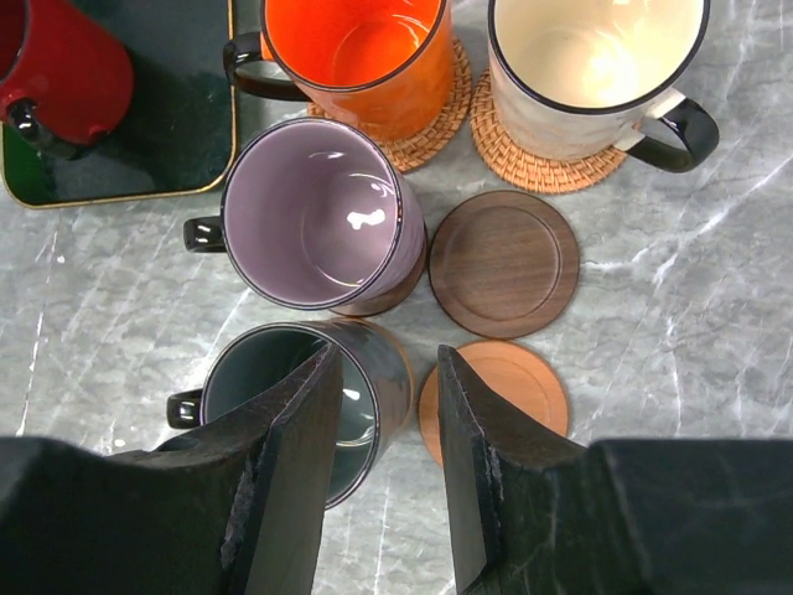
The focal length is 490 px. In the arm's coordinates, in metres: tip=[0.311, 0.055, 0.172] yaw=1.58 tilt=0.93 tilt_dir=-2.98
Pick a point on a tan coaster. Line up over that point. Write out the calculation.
Tan coaster: at (514, 383)
Where the gripper would land: (450, 333)
Gap right in the picture ≈ 0.040 m
Gap up in the picture ≈ -0.029 m
Picture right, in the arm's axes = (cos(yaw), sin(yaw)) = (cos(1.58), sin(1.58)) = (-0.009, 1.000)
Picture up, in the arm's axes = (-sin(yaw), cos(yaw)) = (-1.000, -0.009)
Move = gap right · picture right + gap up · picture up = 0.040 · (-0.009, 1.000) + (-0.029) · (-1.000, -0.009) = (0.029, 0.040) m
New position = tip + move = (0.311, 0.055) + (0.029, 0.040) = (0.340, 0.095) m
Distance to move = √(0.029² + 0.040²) = 0.049 m
Already lined up (within 0.02 m)? 0.049 ≥ 0.02, so no
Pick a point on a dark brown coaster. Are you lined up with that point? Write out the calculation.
Dark brown coaster: at (504, 263)
Where the gripper would land: (450, 333)
Gap right in the picture ≈ 0.034 m
Gap up in the picture ≈ 0.043 m
Picture right, in the arm's axes = (cos(yaw), sin(yaw)) = (cos(1.58), sin(1.58)) = (-0.009, 1.000)
Picture up, in the arm's axes = (-sin(yaw), cos(yaw)) = (-1.000, -0.009)
Move = gap right · picture right + gap up · picture up = 0.034 · (-0.009, 1.000) + 0.043 · (-1.000, -0.009) = (-0.043, 0.034) m
New position = tip + move = (0.311, 0.055) + (-0.043, 0.034) = (0.268, 0.089) m
Distance to move = √((-0.043)² + 0.034²) = 0.055 m
Lined up (within 0.02 m)? 0.055 ≥ 0.02, so no
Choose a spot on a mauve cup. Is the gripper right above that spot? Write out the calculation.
Mauve cup: at (316, 211)
Where the gripper would land: (450, 333)
Gap right in the picture ≈ -0.081 m
Gap up in the picture ≈ 0.077 m
Picture right, in the arm's axes = (cos(yaw), sin(yaw)) = (cos(1.58), sin(1.58)) = (-0.009, 1.000)
Picture up, in the arm's axes = (-sin(yaw), cos(yaw)) = (-1.000, -0.009)
Move = gap right · picture right + gap up · picture up = -0.081 · (-0.009, 1.000) + 0.077 · (-1.000, -0.009) = (-0.076, -0.082) m
New position = tip + move = (0.311, 0.055) + (-0.076, -0.082) = (0.235, -0.027) m
Distance to move = √((-0.076)² + (-0.082)²) = 0.112 m
Lined up (within 0.02 m)? 0.112 ≥ 0.02, so no
